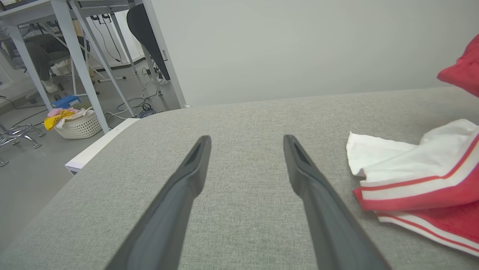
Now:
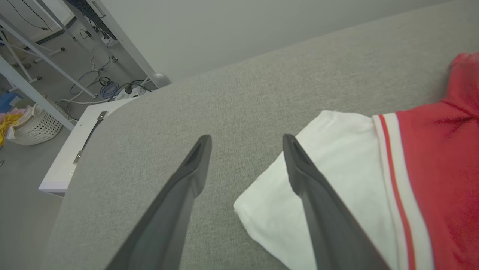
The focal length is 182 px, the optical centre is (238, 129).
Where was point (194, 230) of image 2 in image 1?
[171, 171]
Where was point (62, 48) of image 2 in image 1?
[123, 77]
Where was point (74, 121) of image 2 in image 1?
[110, 129]
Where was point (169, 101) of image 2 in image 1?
[186, 114]
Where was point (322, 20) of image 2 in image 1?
[314, 94]
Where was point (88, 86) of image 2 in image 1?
[132, 107]
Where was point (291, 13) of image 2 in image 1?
[291, 85]
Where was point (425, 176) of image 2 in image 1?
hidden
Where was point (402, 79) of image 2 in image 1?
[323, 122]
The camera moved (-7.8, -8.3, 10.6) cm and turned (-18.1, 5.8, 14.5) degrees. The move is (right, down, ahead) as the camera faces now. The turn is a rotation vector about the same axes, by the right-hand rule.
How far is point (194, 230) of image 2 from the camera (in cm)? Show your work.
Same point in image 1: (171, 171)
Lens distortion: small
Without the rotation = (171, 171) rotated by (18.1, -5.8, -14.5) degrees = (158, 132)
Parallax in y = 132 - 230 = -98 px
Pixels from centre = 132 - 129 = 3 px
Depth = (focal length * move down - pixels from centre * move ahead) / parallax = (182 * (-8.3) - 3 * 10.6) / (-98) = (-1510.6 - 31.8) / (-98) = -1542.4 / (-98) = 15.7 cm
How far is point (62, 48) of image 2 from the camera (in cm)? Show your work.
Same point in image 1: (123, 77)
Lens distortion: too large to triangulate
Depth: about 173.5 cm
